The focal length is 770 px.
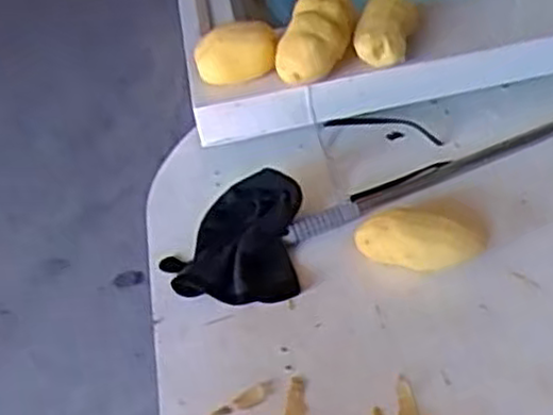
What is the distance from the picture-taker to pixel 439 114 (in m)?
0.90

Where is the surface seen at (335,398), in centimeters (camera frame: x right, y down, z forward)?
(5.1, 16.5, 65.6)

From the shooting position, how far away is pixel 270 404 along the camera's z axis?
26.12 inches

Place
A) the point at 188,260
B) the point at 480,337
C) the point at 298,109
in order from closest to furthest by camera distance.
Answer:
1. the point at 480,337
2. the point at 188,260
3. the point at 298,109

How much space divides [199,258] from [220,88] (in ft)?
0.68

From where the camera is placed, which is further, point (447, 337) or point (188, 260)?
point (188, 260)

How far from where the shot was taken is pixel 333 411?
0.65m

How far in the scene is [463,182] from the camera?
836 millimetres

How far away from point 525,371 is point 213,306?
0.991 feet

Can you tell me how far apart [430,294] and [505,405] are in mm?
135

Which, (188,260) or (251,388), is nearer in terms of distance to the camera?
(251,388)

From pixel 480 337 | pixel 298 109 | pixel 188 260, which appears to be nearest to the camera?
pixel 480 337

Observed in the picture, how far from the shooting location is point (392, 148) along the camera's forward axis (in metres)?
0.88

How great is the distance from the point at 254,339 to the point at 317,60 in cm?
30.3

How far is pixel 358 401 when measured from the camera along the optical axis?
64.5 centimetres

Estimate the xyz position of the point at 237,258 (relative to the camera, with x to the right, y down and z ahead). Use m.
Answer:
(-0.037, 0.050, 0.766)

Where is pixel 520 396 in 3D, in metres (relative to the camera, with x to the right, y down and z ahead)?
(0.205, 0.159, 0.620)

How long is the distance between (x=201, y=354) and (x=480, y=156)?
0.37 metres

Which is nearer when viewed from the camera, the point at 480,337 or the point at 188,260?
the point at 480,337

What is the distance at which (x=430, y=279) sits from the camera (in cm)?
72.4

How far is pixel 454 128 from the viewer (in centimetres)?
91.7

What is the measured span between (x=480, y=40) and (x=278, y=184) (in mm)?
284

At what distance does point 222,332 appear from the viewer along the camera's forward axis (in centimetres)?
73.5
